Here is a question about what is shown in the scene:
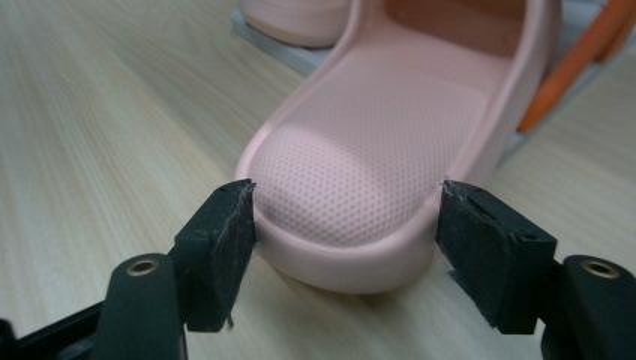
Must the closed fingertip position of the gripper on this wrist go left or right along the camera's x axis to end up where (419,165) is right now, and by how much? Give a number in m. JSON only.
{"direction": "right", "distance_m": 0.023}

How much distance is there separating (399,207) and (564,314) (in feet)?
0.147

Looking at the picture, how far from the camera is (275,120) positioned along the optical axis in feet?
0.427

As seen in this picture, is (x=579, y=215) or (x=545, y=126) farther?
(x=545, y=126)

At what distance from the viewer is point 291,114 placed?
13.0 centimetres

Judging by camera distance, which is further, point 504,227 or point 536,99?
point 536,99

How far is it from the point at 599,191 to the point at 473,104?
0.257ft

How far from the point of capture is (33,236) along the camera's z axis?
14.1cm

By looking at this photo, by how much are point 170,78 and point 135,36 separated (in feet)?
0.276

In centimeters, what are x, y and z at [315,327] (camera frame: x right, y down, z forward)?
(-0.1, 5.2, 11.4)

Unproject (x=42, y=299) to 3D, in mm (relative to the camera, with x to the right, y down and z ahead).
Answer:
(-104, 45, 122)

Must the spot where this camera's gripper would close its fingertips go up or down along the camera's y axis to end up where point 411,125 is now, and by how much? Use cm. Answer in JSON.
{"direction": "up", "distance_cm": 2.7}

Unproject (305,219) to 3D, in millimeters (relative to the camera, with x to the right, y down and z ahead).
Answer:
(-4, 12, 95)

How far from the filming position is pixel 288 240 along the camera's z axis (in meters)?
0.095

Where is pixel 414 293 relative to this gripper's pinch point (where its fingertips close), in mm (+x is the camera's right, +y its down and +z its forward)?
(28, 36, 9)

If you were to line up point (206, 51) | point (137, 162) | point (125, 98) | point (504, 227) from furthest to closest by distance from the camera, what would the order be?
point (206, 51) > point (125, 98) > point (137, 162) > point (504, 227)

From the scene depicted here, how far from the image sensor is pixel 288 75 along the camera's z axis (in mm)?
226

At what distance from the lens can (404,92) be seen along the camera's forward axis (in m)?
0.144

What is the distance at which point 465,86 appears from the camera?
15.0 cm

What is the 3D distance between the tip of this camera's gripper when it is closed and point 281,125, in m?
0.037

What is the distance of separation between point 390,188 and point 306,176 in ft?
0.084

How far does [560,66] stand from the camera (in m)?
0.147

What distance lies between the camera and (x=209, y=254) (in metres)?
0.064

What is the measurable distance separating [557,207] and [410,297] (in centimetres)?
8.5

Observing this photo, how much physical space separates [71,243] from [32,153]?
0.247 feet

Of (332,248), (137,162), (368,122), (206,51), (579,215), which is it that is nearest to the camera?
(332,248)

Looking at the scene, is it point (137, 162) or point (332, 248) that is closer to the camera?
point (332, 248)
